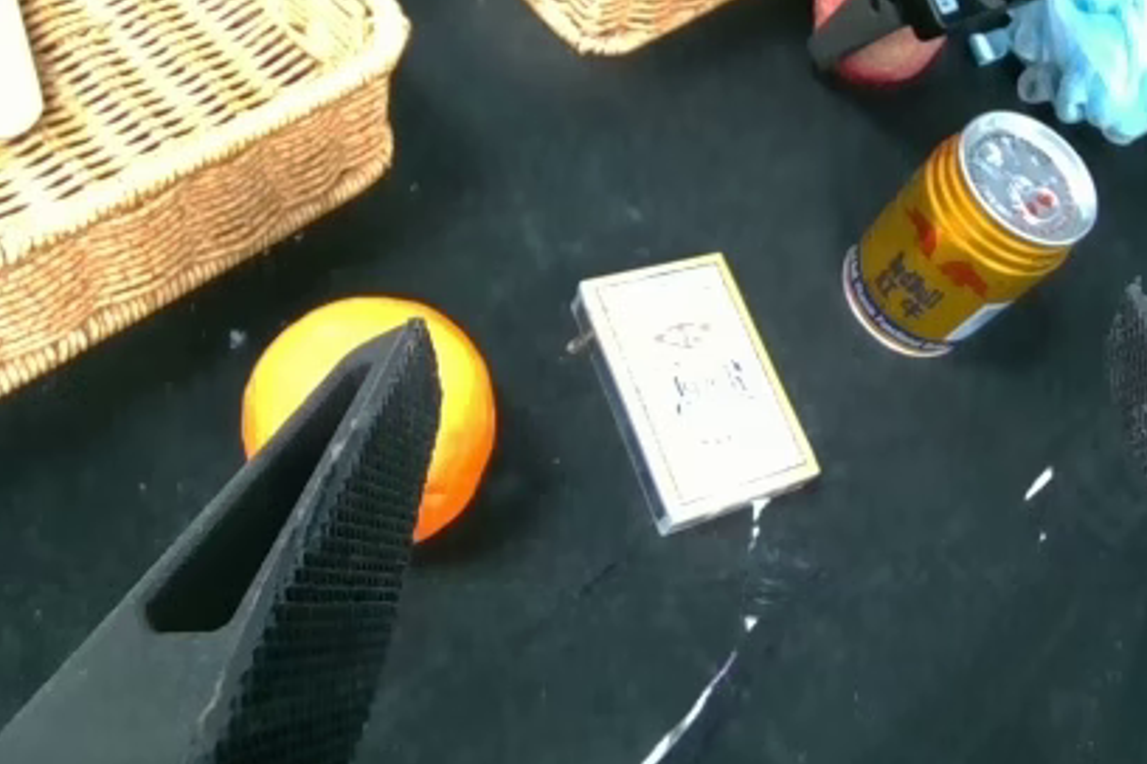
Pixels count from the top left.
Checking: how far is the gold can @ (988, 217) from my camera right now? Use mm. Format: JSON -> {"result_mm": 329}
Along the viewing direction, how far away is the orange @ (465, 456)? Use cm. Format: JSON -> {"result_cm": 26.0}
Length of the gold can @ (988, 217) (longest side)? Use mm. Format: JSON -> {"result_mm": 106}
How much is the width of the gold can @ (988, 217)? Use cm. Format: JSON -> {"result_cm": 6.2}
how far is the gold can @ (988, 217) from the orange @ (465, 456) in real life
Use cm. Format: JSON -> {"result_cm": 20.2}
